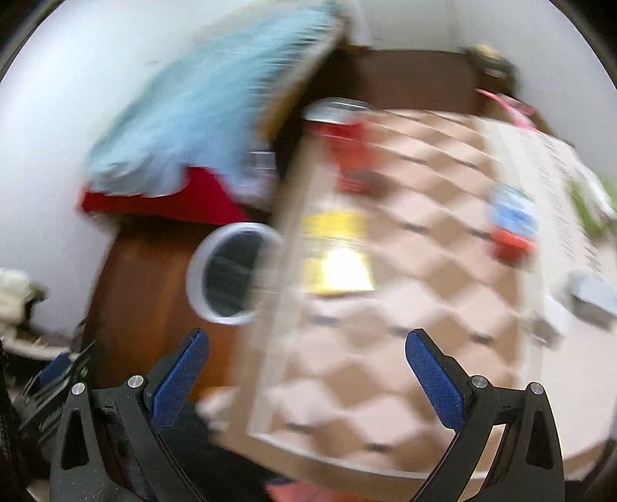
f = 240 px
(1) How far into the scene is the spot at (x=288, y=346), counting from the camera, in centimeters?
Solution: About 24.8 centimeters.
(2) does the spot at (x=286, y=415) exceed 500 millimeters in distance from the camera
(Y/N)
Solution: N
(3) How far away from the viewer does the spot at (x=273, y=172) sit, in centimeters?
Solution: Close to 63.8 centimeters.
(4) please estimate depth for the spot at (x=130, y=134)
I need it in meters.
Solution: Its depth is about 0.763 meters.
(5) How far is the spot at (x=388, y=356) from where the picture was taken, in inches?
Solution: Its depth is about 8.3 inches.
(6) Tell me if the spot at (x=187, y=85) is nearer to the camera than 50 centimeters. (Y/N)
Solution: N
